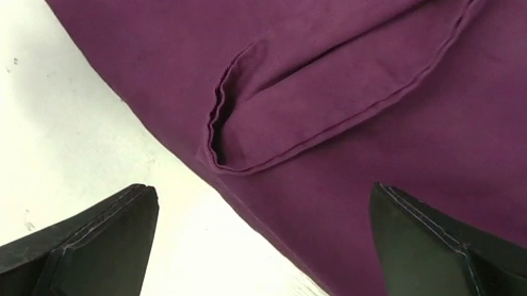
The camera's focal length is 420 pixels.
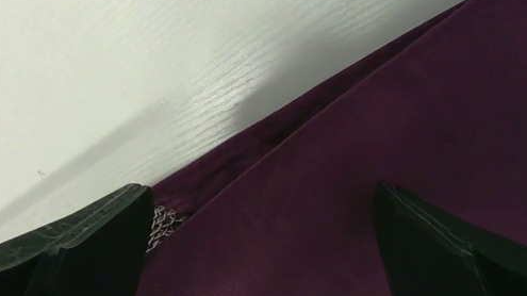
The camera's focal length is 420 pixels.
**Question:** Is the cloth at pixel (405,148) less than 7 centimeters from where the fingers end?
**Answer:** yes

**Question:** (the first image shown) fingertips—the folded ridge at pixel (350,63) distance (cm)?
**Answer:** 7.5 centimeters

